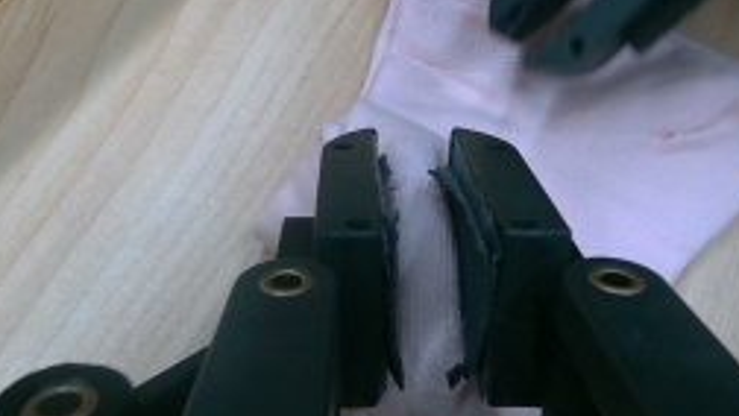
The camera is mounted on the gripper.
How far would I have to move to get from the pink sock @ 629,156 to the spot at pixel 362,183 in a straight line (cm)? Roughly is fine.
9
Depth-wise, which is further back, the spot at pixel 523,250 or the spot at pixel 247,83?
spot at pixel 247,83
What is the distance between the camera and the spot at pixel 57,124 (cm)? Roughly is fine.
16
